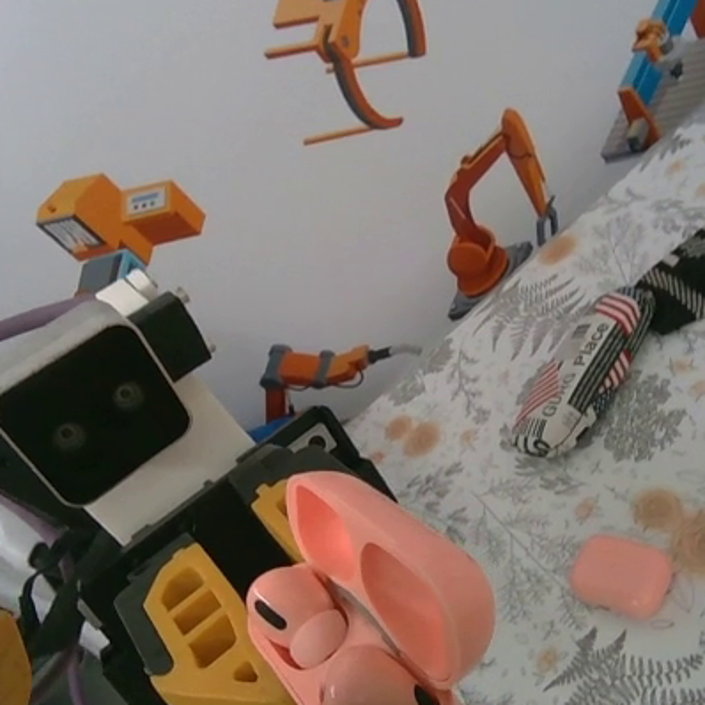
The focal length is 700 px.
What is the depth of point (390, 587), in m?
0.121
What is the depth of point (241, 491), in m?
0.198
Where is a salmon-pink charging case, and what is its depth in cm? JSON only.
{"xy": [429, 596], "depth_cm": 10.9}
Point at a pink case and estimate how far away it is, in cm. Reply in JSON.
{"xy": [622, 576], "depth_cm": 41.7}
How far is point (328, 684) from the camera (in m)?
0.113
